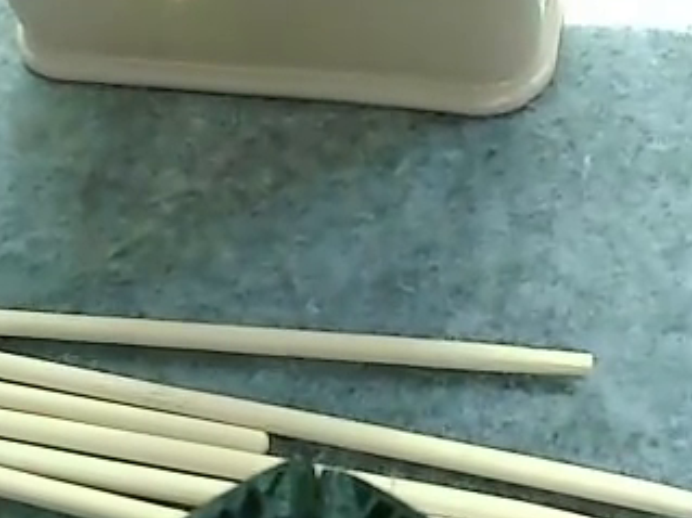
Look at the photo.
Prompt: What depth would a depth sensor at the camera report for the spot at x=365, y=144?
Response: 239 mm

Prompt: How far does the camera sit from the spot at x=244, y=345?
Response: 205 mm

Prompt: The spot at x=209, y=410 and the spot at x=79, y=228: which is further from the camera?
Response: the spot at x=79, y=228

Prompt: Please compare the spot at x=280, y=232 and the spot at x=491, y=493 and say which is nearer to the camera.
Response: the spot at x=491, y=493

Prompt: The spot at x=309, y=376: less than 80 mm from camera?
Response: nope

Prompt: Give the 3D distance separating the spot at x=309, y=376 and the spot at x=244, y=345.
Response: 15 mm

